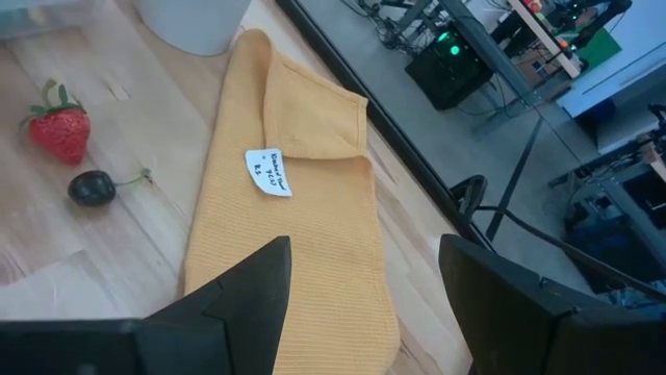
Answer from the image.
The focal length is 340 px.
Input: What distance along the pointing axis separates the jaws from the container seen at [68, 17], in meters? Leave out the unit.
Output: 0.203
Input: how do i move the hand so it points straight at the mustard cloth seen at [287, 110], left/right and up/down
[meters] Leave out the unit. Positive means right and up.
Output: [-0.060, 0.007]
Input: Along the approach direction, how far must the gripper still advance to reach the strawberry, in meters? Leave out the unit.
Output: 0.115
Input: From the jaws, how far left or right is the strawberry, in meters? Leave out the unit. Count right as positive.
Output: -0.184
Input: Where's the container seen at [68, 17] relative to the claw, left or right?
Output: left
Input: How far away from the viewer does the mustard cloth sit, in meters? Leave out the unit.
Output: 0.353
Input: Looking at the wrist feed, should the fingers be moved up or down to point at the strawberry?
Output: up
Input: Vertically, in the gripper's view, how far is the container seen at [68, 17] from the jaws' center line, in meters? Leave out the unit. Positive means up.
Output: 0.090
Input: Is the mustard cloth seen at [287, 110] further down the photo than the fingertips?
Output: no
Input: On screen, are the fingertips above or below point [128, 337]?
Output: above
